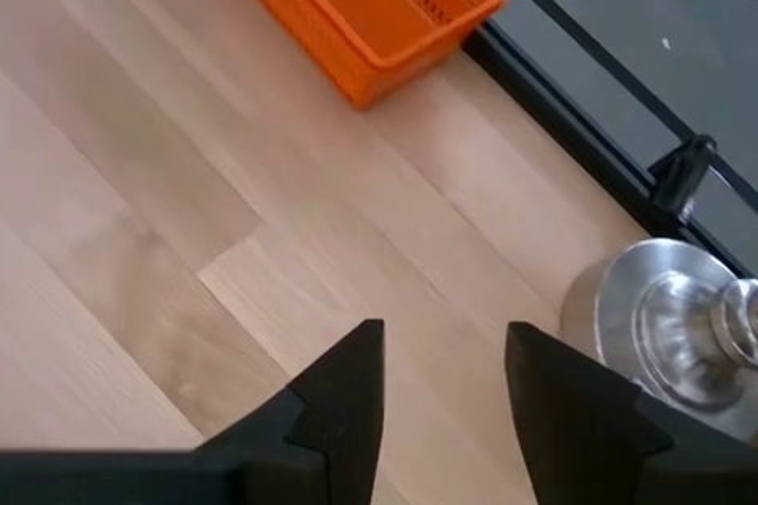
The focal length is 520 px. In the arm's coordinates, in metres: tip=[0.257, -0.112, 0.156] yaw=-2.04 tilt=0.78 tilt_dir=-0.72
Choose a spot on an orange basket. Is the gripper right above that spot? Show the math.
Orange basket: pixel (376, 20)
Where the gripper would land: (335, 422)
Gap right in the picture ≈ 0.014 m
Gap up in the picture ≈ 0.271 m
Picture right, in the arm's axes = (cos(yaw), sin(yaw)) = (cos(-2.04), sin(-2.04)) = (-0.452, -0.892)
Picture up, in the arm's axes = (-sin(yaw), cos(yaw)) = (0.892, -0.452)
Move = gap right × picture right + gap up × picture up = 0.014 × (-0.452, -0.892) + 0.271 × (0.892, -0.452) = (0.235, -0.135) m
Goal = tip + move = (0.257, -0.112) + (0.235, -0.135) = (0.492, -0.247) m
Length of the move = √(0.235² + (-0.135)²) = 0.271 m
Lined up (within 0.02 m)? 0.271 ≥ 0.02, so no
